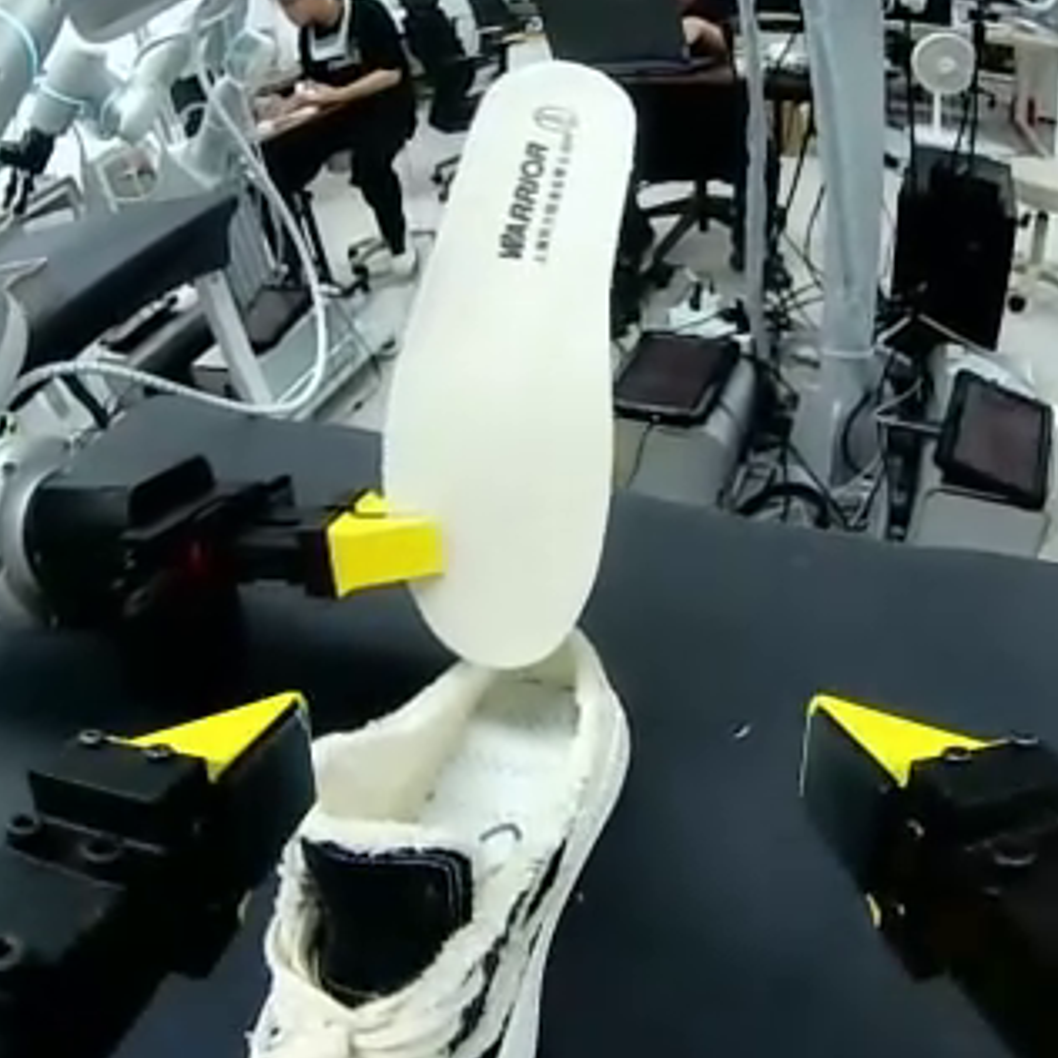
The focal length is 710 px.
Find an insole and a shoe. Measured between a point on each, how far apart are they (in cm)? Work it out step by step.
Insole: pixel (513, 359), depth ≈ 24.2 cm
Shoe: pixel (426, 982), depth ≈ 15.1 cm
Offset in the image plane ≈ 17.7 cm
Depth offset = 24.2 - 15.1 = 9.1 cm
Straight-line distance = √(offset in the image plane² + depth offset²) = √(17.7² + 9.1²) = 19.9 cm
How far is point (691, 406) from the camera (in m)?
1.149
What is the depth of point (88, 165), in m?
3.136
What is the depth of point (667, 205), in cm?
243.9
